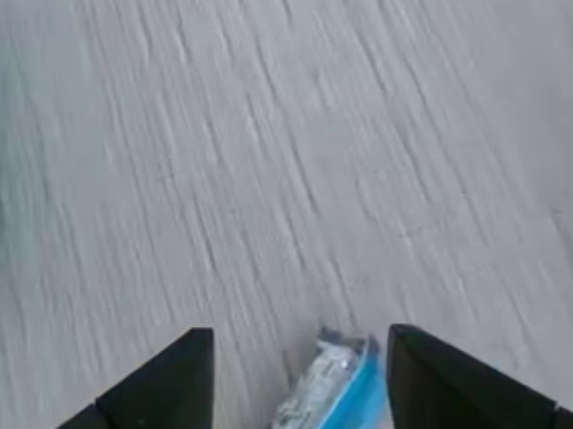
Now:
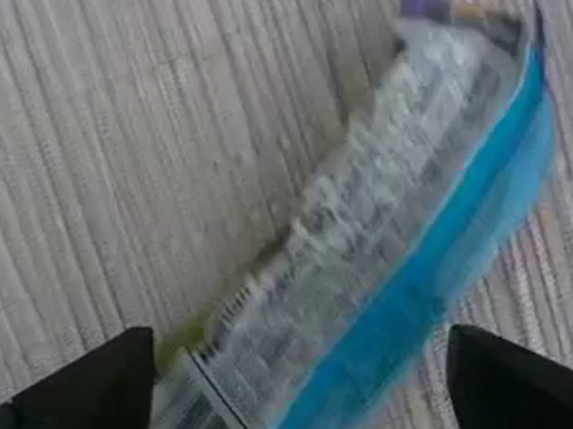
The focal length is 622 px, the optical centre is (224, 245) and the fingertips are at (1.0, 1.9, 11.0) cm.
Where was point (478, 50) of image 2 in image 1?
[348, 355]
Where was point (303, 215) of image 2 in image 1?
[277, 418]
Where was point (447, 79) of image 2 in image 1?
[335, 364]
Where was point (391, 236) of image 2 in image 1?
[312, 425]
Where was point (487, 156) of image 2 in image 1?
[354, 395]
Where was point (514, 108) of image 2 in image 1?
[365, 377]
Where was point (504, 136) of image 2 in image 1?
[357, 388]
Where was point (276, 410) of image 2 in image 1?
out of view
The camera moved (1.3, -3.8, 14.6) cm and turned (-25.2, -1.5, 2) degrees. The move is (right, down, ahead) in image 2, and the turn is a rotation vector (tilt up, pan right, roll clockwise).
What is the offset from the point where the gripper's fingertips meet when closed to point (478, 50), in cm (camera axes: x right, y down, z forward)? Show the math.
Same point in image 1: (348, 355)
Lens distortion: small
Without the rotation = (348, 355) rotated by (25.2, 1.5, -2) degrees = (367, 71)
Parallax in x = 367 - 478 = -111 px
Pixels from centre = 367 - 224 = 143 px
Depth = (focal length * move right - pixels from centre * move ahead) / parallax = (622 * 1.3 - 143 * 14.6) / (-111) = (808.6 - 2087.8) / (-111) = -1279.2 / (-111) = 11.5 cm
Right of the camera = (x - centre x) * depth / focal length = (478 - 224) * 11.5 / 622 = 4.7 cm
Down from the camera = (y - centre y) * depth / focal length = (50 - 245) * 11.5 / 622 = -3.6 cm
Offset = (right, down, depth) - fingertips = (4.7, -3.6, 11.5) - (1.0, 1.9, 11.0) = (3.7, -5.5, 0.5) cm
If I closed now, would that point be between the fingertips? no
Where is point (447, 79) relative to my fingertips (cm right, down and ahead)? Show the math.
Same point in image 1: (335, 364)
Lens distortion: small
Without the rotation = (335, 364) rotated by (25.2, 1.5, -2) degrees = (353, 81)
Parallax in x = 353 - 447 = -94 px
Pixels from centre = 353 - 224 = 129 px
Depth = (focal length * move right - pixels from centre * move ahead) / parallax = (622 * 1.3 - 129 * 14.6) / (-94) = (808.6 - 1883.4) / (-94) = -1074.8 / (-94) = 11.4 cm
Right of the camera = (x - centre x) * depth / focal length = (447 - 224) * 11.4 / 622 = 4.1 cm
Down from the camera = (y - centre y) * depth / focal length = (79 - 245) * 11.4 / 622 = -3.0 cm
Offset = (right, down, depth) - fingertips = (4.1, -3.0, 11.4) - (1.0, 1.9, 11.0) = (3.1, -4.9, 0.4) cm
If I closed now, would that point be between the fingertips? no
